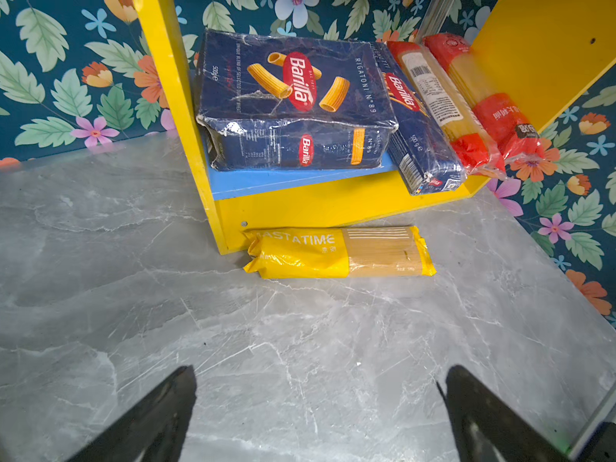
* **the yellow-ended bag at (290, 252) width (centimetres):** 7
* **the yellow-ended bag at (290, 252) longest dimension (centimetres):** 29
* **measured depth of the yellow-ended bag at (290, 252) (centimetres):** 37
